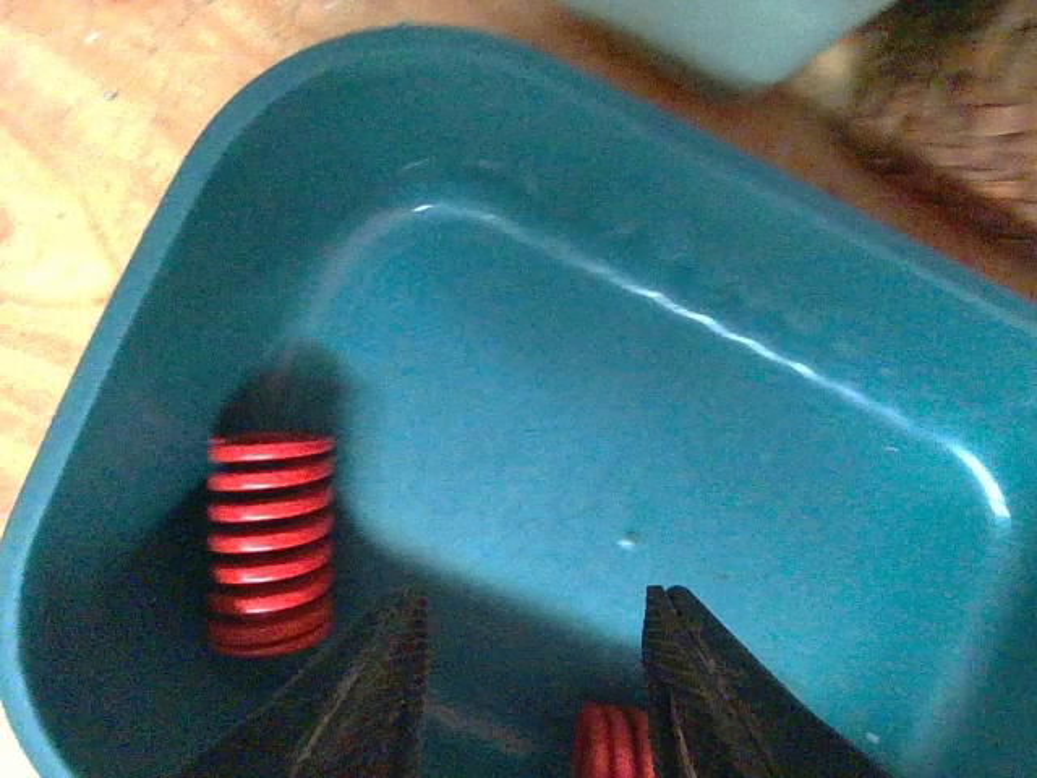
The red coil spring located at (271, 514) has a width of 3 centimetres.
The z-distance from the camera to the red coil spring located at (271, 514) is 15 centimetres.
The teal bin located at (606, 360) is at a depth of 18 centimetres.
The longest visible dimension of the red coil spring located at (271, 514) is 5 centimetres.
